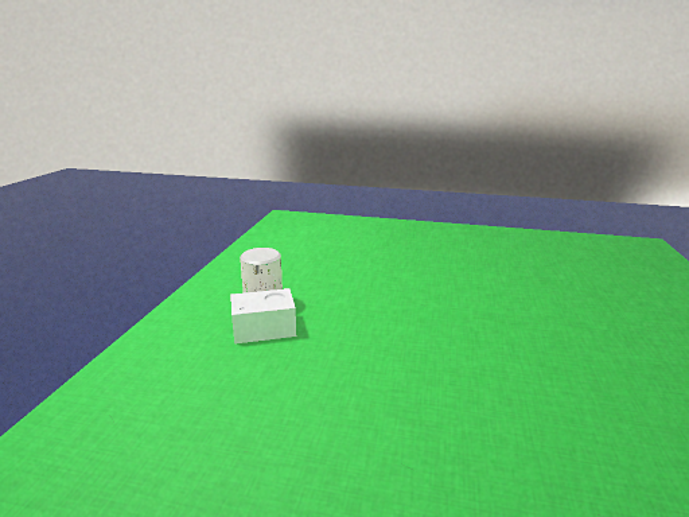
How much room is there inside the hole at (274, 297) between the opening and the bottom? 0.6 cm
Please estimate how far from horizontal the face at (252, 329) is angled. 90°
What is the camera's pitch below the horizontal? 23°
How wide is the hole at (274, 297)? 3.7 cm
